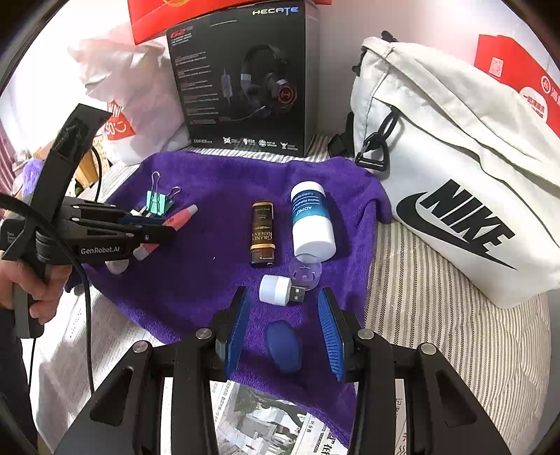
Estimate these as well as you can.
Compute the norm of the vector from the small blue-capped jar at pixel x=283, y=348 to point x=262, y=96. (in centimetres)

28.8 cm

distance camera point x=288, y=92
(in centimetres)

23.1 cm

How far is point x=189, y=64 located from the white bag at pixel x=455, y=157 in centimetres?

35.1 cm

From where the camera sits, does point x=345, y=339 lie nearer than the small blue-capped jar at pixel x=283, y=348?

Yes

